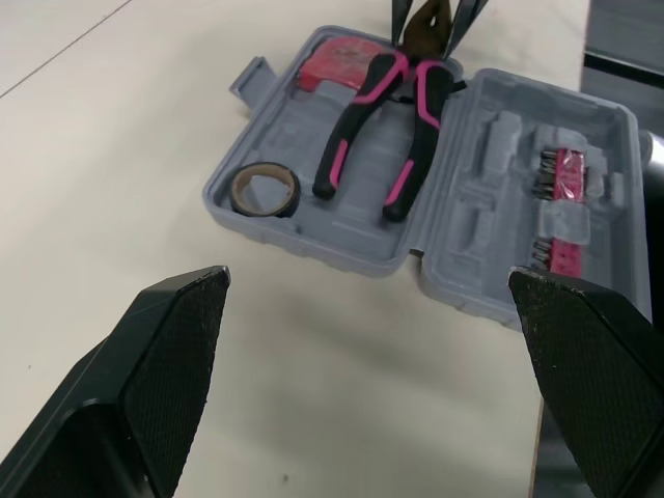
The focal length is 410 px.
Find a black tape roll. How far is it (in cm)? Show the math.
Pixel: (273, 170)
Edge pixels: (232, 188), (300, 190)
Span in pixels = sqrt((300 - 232)^2 + (190 - 188)^2) = 68 px
Actual span ≈ 4.0 cm
Depth = focal length * actual span / span in pixels = 410 * 4.0 / 68 = 24.1 cm
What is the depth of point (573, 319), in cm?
7.7
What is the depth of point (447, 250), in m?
0.23
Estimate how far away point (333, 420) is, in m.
0.18
